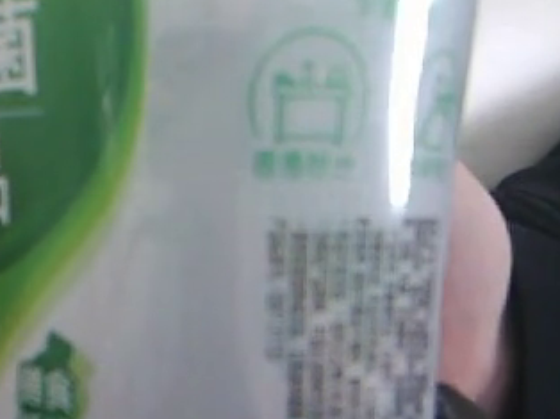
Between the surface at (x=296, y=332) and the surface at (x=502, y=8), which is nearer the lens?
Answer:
The surface at (x=296, y=332).
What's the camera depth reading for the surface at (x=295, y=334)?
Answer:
8 cm.
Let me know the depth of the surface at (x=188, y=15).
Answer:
8 cm.
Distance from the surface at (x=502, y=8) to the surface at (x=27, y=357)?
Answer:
26 cm.
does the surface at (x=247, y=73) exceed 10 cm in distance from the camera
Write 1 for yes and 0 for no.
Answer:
0
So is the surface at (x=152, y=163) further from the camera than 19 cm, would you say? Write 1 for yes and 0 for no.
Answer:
0
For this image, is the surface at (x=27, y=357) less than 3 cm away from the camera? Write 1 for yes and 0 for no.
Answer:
0
